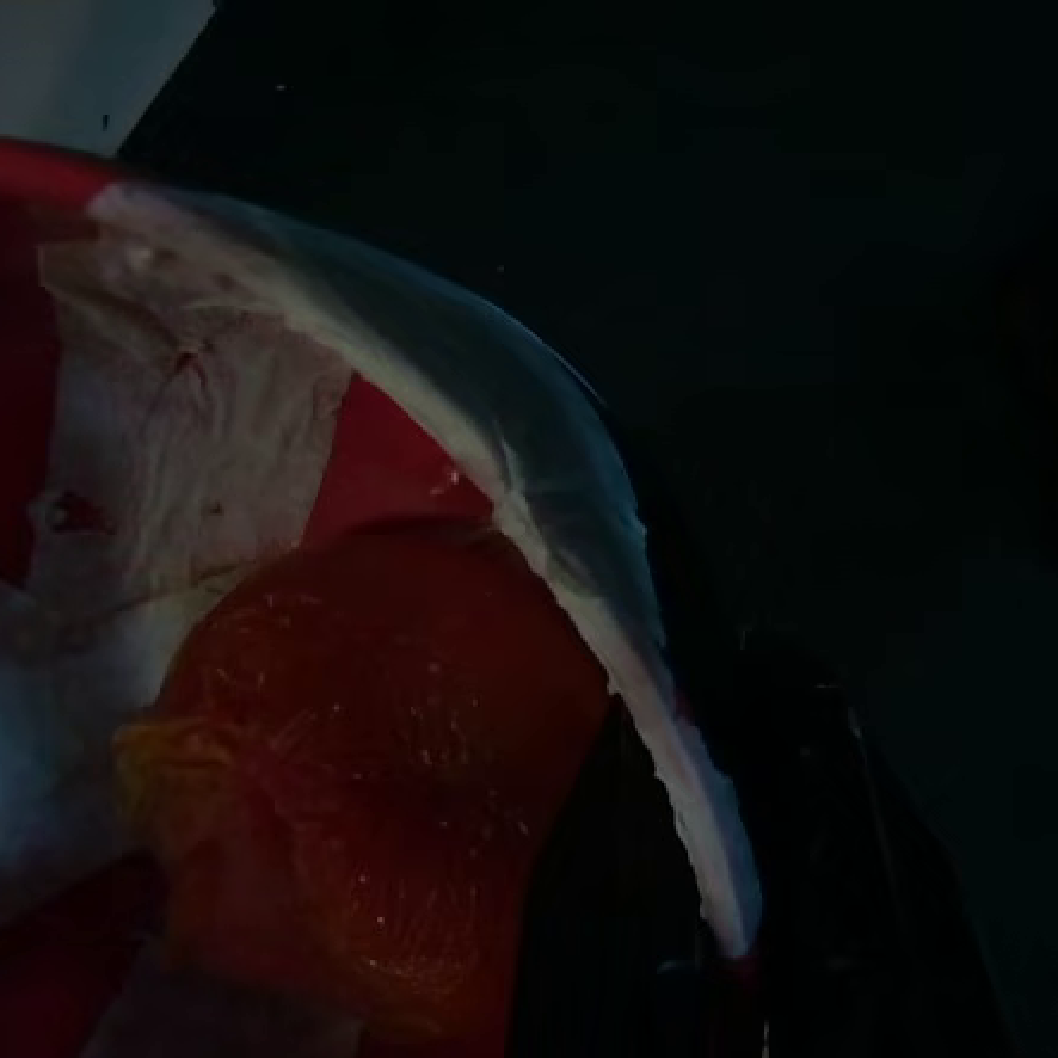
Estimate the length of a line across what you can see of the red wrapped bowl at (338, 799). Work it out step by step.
Physical size ≈ 5.7 cm
Edges: (277, 987), (429, 524)
Size in pixels = √((429 - 277)² + (987 - 524)²) = 487 px
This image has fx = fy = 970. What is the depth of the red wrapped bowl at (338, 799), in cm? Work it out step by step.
Depth = focal length × physical size / size in pixels = 970 × 5.7 / 487 = 11.4 cm
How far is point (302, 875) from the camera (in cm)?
10.4
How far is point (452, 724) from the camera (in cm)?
10.2
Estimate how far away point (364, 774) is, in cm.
10.1
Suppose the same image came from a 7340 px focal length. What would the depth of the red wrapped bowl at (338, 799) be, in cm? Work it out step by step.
Depth = focal length × physical size / size in pixels = 7340 × 5.7 / 487 = 85.9 cm
